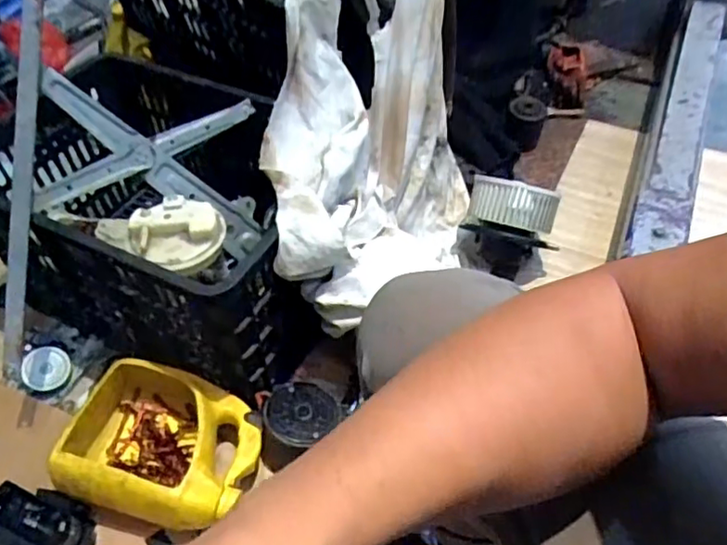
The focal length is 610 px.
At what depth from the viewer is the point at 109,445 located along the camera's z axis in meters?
0.818

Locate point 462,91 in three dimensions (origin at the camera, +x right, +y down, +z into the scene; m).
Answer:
(0.201, -0.366, 1.252)

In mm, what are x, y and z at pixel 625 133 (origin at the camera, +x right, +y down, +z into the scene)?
(589, -310, 1379)

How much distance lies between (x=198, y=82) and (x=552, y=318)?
2.563 feet

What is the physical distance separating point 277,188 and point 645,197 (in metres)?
0.630

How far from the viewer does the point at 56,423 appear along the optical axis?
2.851 ft

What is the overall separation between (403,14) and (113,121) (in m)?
0.443

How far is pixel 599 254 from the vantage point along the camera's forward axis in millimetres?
1109

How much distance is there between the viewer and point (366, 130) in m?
0.873

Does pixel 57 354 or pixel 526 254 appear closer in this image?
pixel 57 354

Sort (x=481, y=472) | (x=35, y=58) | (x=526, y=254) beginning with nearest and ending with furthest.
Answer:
(x=481, y=472), (x=35, y=58), (x=526, y=254)

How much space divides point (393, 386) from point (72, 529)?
0.603m

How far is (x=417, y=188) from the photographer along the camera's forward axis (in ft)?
3.465

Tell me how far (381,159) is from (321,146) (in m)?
0.115

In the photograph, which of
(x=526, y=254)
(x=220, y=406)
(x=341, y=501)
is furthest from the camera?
(x=526, y=254)

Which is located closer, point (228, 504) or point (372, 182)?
point (228, 504)

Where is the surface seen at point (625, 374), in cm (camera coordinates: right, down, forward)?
(12.4, 4.9, 28.8)

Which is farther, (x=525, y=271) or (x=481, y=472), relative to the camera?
(x=525, y=271)

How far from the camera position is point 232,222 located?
903mm

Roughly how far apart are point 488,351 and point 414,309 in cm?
10.0

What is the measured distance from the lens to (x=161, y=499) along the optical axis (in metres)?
0.689

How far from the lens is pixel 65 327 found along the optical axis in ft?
3.188

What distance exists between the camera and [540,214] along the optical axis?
3.243ft
